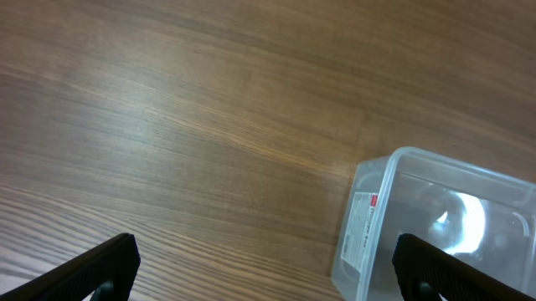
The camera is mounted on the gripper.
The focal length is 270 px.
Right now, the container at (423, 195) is 35cm from the gripper tips.
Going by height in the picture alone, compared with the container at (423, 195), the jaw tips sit lower.
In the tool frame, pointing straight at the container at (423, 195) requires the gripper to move down.
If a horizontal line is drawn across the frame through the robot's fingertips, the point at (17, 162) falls above it.
